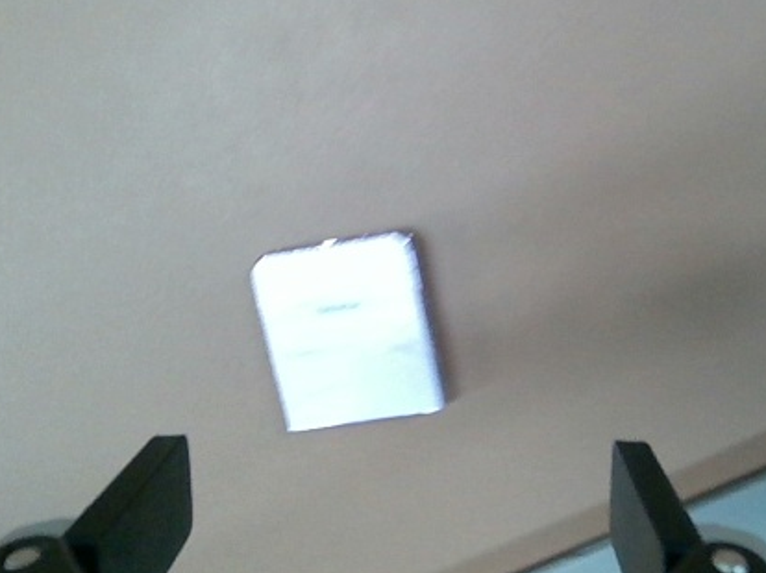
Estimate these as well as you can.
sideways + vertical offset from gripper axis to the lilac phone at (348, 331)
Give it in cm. left by 3.7 cm, down by 2.2 cm
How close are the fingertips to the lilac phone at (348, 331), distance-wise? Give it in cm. around 17.5 cm
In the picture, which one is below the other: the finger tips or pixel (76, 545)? pixel (76, 545)
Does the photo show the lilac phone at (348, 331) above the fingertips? yes
